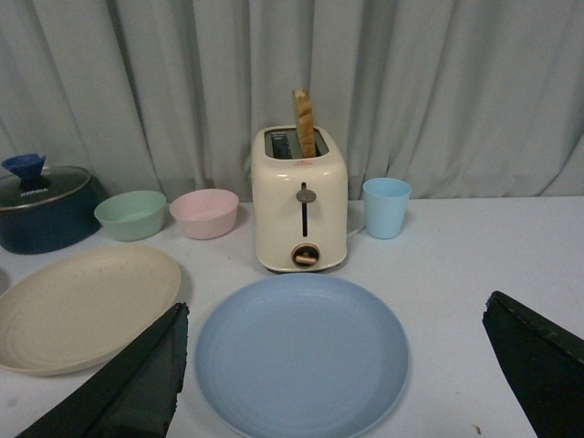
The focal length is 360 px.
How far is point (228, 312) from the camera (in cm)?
43.6
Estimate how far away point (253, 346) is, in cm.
40.4
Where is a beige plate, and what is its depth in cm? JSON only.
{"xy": [82, 306], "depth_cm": 46.6}
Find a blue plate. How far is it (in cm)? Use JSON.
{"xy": [301, 353], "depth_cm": 39.5}
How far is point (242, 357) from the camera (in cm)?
39.0
